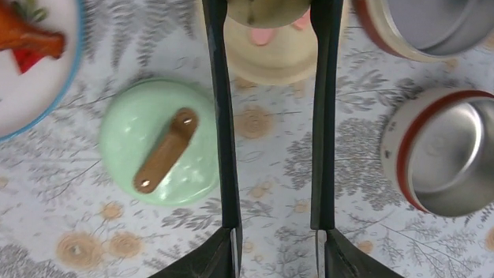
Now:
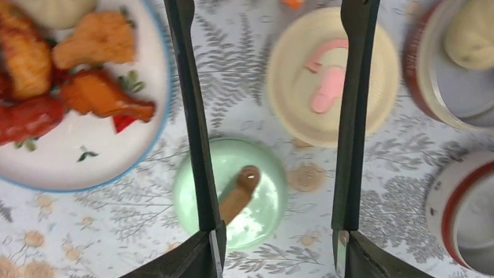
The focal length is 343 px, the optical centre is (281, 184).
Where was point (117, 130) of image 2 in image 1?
[21, 70]
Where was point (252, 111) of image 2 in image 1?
[185, 46]
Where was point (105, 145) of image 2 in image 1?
[8, 89]
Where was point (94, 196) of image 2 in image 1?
[5, 152]
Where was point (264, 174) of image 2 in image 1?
[203, 119]
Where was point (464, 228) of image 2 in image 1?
[419, 171]
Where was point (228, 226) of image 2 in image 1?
[167, 180]
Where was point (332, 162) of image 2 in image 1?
[280, 104]
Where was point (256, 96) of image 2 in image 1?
[189, 28]
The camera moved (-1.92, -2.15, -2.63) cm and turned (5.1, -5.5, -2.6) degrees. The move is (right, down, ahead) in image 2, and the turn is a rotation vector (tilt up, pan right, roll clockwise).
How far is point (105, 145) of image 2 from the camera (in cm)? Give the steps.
Same point in image 1: (8, 89)
Lens distortion: small
With the camera's turn undone = (8, 89) rotated by (-5.1, 5.5, 2.6) degrees = (66, 116)
Shift in x = 66 - 105 = -39 px
Pixels from centre = 66 - 281 = -215 px
Depth = (focal length × move right - pixels from centre × move ahead) / shift = (343 × (-1.92) - (-215) × (-2.63)) / (-39) = (-658.56 - 565.45) / (-39) = -1224.01 / (-39) = 31.4 cm
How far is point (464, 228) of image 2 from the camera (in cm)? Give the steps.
Same point in image 1: (419, 171)
Lens distortion: small
With the camera's turn undone = (419, 171) rotated by (-5.1, 5.5, 2.6) degrees = (459, 209)
Shift in y = 209 - 228 = -19 px
Pixels from centre = 209 - 184 = 25 px
Depth = (focal length × move down - pixels from centre × move ahead) / shift = (343 × (-2.15) - 25 × (-2.63)) / (-19) = (-737.45 - (-65.75)) / (-19) = -671.7 / (-19) = 35.4 cm
